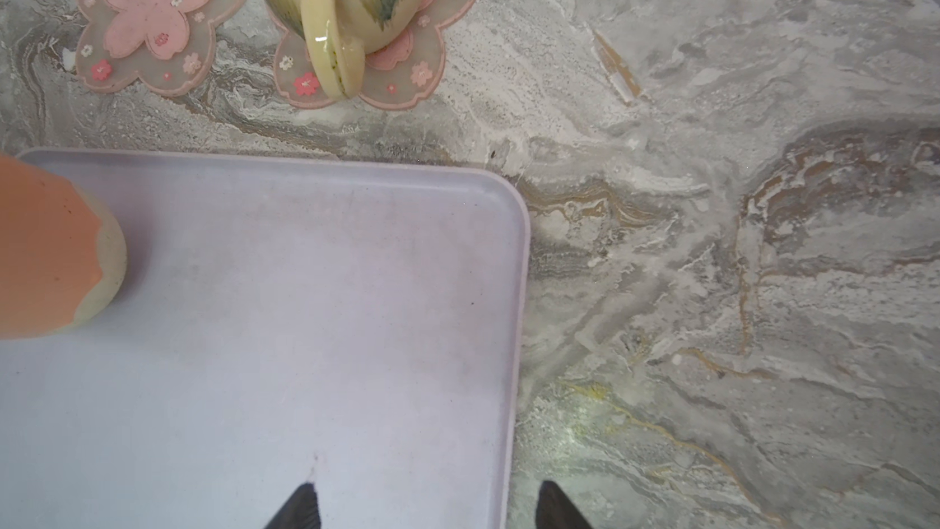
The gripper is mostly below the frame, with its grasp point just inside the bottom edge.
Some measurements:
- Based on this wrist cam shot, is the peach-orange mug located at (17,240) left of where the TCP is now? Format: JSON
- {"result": true}
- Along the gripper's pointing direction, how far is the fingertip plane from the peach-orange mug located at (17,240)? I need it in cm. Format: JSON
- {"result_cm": 10.7}
